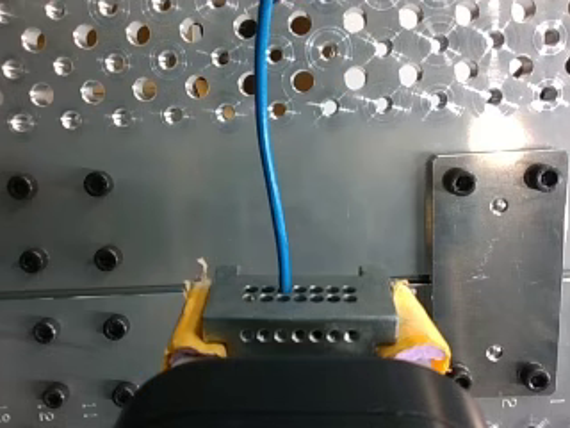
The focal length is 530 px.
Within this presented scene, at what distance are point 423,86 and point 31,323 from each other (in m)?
0.19

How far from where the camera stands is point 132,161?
0.21 metres

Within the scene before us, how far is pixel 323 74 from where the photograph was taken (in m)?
0.20

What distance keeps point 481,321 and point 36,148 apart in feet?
0.62

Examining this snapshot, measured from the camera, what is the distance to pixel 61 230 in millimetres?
219

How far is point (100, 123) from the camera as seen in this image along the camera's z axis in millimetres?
210

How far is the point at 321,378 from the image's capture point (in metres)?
0.08

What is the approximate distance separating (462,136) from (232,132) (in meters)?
0.09

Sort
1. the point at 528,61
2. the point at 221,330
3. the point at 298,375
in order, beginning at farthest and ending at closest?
the point at 528,61, the point at 221,330, the point at 298,375

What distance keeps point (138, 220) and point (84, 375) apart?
74mm

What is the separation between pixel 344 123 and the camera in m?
0.21

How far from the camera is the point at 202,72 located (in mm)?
205

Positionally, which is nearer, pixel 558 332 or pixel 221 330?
pixel 221 330

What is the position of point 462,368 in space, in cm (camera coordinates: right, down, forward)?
(7.2, 6.3, 21.7)

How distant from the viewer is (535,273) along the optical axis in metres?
0.21

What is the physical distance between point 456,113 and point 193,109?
100 millimetres

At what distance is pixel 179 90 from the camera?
0.677 feet

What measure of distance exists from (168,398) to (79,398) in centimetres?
18.4

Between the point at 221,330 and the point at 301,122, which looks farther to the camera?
the point at 301,122

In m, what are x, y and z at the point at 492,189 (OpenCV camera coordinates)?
(0.079, -0.009, 0.204)

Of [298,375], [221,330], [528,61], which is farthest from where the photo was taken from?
[528,61]

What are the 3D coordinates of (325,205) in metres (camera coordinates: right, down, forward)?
(0.016, -0.003, 0.213)

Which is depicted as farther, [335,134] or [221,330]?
[335,134]
